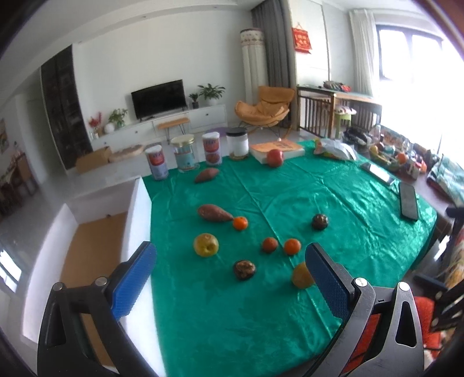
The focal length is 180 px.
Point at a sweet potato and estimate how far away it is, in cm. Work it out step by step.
Pixel: (210, 212)
Edges: (198, 207), (229, 220)
Size in pixels = sqrt((229 - 198)^2 + (220 - 207)^2) = 34 px
Real size ≈ 8.4 cm
Distance from the camera = focal length * real size / size in pixels = 180 * 8.4 / 34 = 44.5 cm
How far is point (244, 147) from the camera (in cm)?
69.0
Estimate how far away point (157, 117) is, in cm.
259.0
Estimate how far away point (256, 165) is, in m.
0.666
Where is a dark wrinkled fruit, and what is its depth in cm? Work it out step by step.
Pixel: (244, 268)
Edges: (235, 275), (253, 263)
Size in pixels = sqrt((253 - 235)^2 + (275 - 263)^2) = 22 px
Real size ≈ 3.9 cm
Distance from the camera = focal length * real size / size in pixels = 180 * 3.9 / 22 = 31.9 cm
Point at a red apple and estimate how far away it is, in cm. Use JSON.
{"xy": [274, 156], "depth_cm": 60.8}
